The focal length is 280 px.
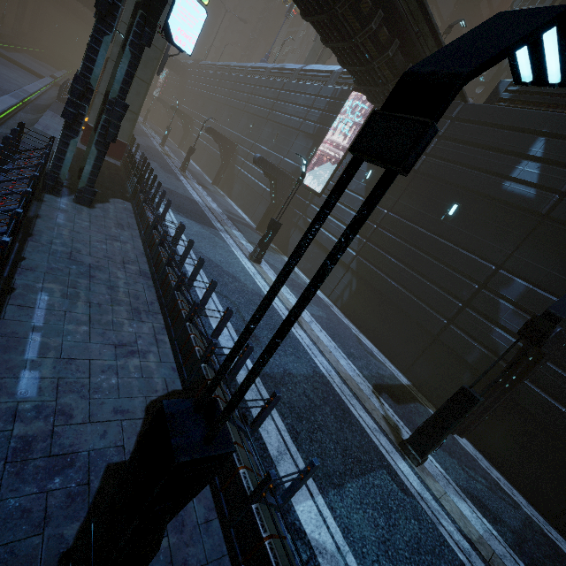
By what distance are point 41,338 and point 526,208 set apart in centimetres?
1534

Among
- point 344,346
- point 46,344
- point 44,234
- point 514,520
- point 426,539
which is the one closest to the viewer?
point 46,344

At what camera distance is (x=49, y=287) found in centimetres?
586

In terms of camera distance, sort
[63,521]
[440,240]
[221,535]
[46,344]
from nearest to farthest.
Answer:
[63,521], [221,535], [46,344], [440,240]

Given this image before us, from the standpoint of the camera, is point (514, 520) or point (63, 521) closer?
point (63, 521)

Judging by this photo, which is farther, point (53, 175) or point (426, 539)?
point (53, 175)

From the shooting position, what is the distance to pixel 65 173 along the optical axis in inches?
356

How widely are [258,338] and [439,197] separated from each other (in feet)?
37.0

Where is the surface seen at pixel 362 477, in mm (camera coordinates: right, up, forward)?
(1719, -4215, 6145)

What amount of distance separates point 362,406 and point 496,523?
4.19 meters

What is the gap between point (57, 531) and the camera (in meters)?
3.03

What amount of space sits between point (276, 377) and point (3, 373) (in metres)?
5.29

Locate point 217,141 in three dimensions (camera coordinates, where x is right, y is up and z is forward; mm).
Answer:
(-6766, 14486, 29062)

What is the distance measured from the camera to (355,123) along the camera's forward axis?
18.5 meters

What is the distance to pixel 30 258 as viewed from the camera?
626cm

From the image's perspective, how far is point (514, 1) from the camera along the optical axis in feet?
76.7

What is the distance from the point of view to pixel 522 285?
413 inches

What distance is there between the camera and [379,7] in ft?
34.4

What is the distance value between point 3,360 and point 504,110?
18.1 meters

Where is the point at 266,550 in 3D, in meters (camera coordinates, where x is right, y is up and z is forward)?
(-0.19, -3.12, 3.30)

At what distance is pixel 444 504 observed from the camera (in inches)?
269

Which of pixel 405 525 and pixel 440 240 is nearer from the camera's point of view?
pixel 405 525

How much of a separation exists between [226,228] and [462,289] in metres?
13.2
